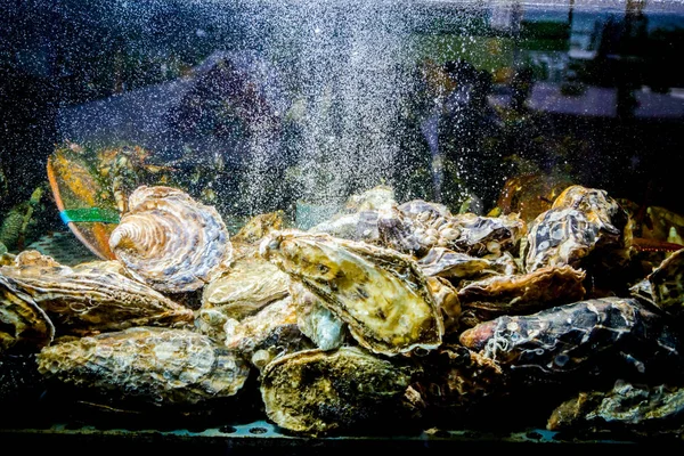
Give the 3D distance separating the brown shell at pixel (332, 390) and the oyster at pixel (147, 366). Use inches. 4.4 in
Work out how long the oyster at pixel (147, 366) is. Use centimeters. 12.6 cm
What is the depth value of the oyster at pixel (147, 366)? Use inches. 13.1 in
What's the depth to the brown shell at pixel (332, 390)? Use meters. 0.321 m
